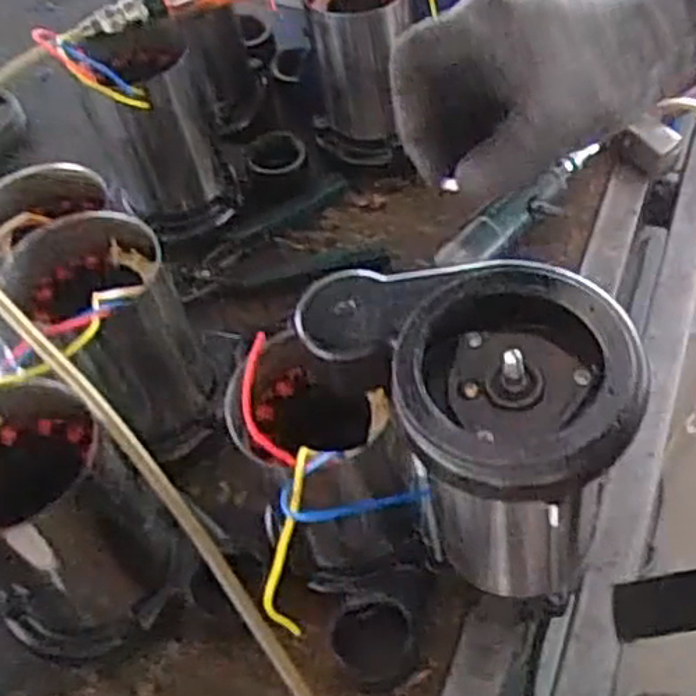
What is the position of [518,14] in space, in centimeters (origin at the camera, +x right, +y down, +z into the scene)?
(7.7, -15.1, 37.7)

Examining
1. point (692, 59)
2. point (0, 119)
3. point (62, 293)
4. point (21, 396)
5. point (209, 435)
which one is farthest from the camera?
point (0, 119)

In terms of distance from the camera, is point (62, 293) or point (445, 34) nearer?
point (445, 34)

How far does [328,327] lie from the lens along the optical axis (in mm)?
428

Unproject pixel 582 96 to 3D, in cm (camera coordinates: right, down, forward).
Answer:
(10.7, -11.5, 37.7)

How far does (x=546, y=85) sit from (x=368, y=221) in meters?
0.41

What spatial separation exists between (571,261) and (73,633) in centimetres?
46.7

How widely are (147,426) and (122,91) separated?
0.25 m

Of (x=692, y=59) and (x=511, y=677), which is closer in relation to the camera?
(x=692, y=59)

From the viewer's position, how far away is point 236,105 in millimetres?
839

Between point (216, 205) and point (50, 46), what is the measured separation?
7.16 inches

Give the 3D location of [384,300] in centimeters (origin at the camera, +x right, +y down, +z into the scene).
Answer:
(1.9, -2.4, 42.9)

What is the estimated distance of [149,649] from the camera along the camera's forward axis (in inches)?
22.93

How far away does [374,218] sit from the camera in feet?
2.58

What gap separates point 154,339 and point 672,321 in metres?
0.40

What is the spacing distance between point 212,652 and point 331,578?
0.282ft

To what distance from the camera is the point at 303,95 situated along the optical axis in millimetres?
850

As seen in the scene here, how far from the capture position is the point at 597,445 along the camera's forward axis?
1.169 ft

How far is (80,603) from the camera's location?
56.6 centimetres

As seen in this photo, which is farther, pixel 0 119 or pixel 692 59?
pixel 0 119

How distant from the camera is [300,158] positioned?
2.620ft

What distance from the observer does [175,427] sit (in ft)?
2.11

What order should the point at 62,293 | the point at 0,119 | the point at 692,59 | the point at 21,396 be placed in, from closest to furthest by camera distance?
the point at 692,59 → the point at 21,396 → the point at 62,293 → the point at 0,119
